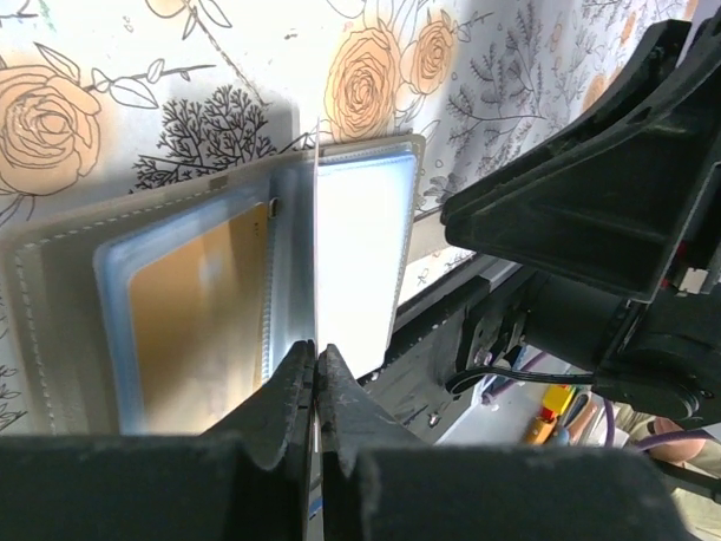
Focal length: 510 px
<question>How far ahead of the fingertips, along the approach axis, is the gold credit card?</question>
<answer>6 millimetres</answer>
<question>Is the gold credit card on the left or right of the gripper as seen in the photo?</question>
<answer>Left</answer>
